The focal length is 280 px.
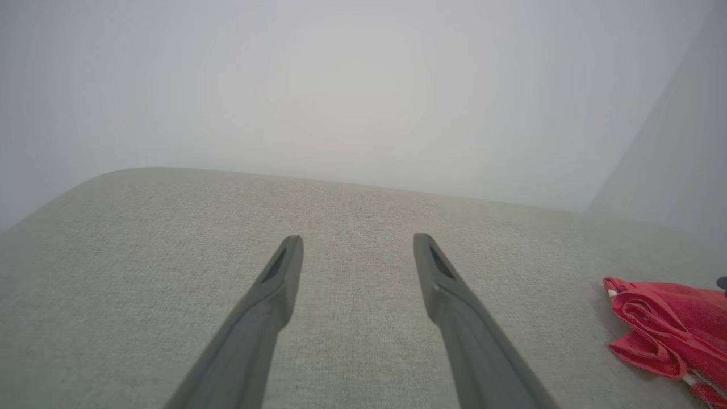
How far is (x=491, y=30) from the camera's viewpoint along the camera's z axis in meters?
0.488

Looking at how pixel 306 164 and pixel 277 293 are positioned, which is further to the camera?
pixel 306 164

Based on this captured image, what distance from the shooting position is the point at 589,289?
0.281 metres

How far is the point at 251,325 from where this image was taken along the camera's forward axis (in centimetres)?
6.8

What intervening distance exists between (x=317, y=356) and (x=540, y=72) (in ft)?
2.015

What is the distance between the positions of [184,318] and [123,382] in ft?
0.156

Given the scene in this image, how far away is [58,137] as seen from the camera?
1.759 feet

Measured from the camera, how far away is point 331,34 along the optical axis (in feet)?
1.575

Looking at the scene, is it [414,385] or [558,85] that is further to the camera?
[558,85]

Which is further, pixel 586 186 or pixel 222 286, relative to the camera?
pixel 586 186

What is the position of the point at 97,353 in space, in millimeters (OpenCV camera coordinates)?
(-170, 101, 168)

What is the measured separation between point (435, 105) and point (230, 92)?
15.44 inches

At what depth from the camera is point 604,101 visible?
56.9 centimetres

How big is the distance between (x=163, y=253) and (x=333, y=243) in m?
0.155

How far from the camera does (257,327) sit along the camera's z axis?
0.068 metres

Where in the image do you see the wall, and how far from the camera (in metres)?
(341, 86), 0.523 metres

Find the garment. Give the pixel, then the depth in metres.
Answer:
(664,329), 0.209 metres

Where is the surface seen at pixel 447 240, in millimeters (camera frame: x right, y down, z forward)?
(94, 50, 317)

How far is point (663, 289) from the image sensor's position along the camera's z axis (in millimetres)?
246
